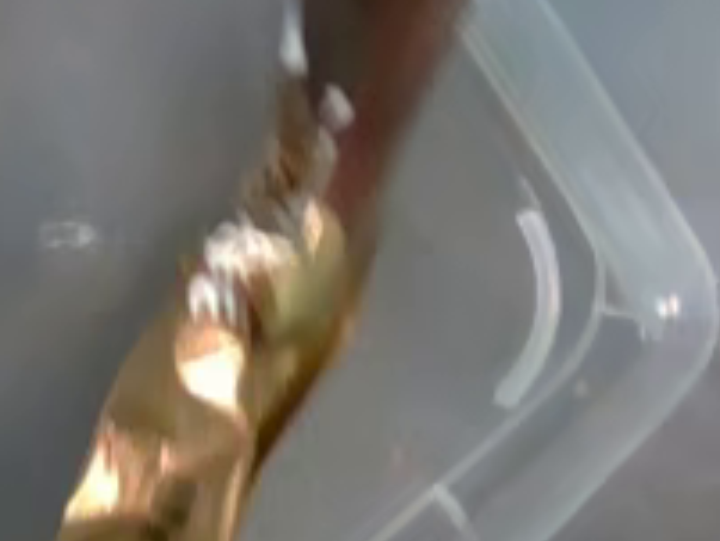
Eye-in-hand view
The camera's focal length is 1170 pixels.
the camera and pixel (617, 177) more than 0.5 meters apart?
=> No
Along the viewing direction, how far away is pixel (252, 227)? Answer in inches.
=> 7 inches
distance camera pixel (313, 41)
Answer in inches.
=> 7 inches
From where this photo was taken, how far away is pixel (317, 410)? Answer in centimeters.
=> 23 centimeters
